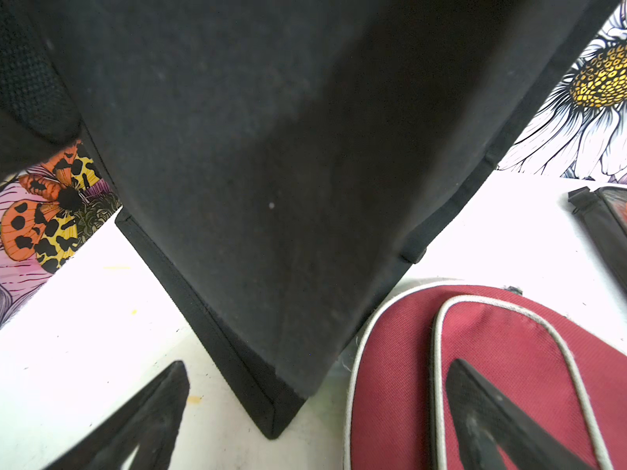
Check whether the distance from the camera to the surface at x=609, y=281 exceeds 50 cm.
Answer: No
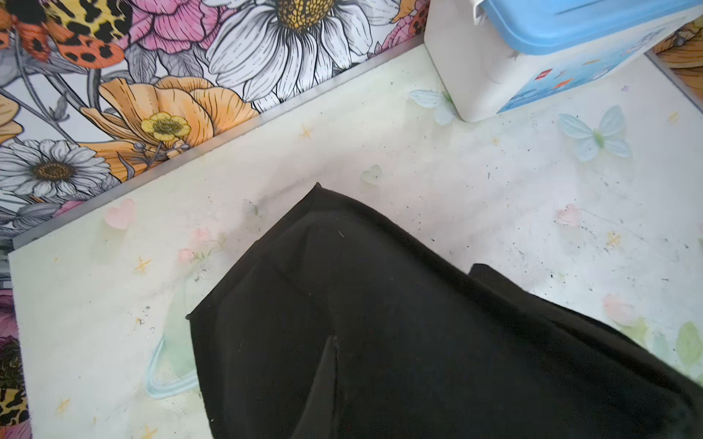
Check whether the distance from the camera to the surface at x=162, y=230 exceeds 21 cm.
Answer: Yes
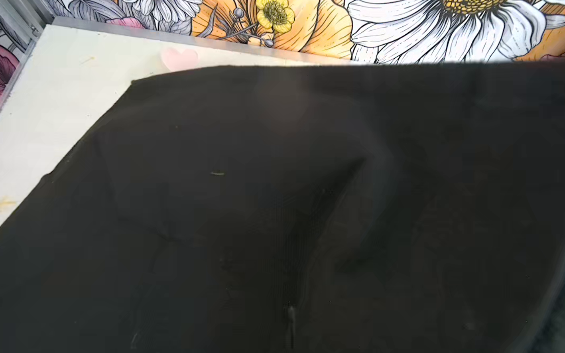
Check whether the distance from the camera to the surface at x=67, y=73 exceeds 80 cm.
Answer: No
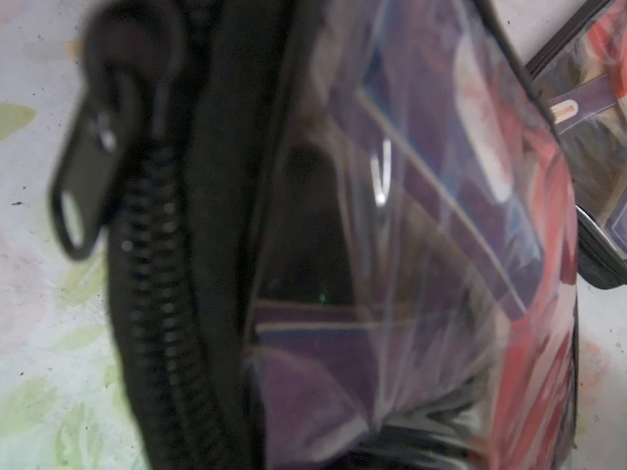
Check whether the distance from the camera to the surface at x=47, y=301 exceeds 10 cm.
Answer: Yes
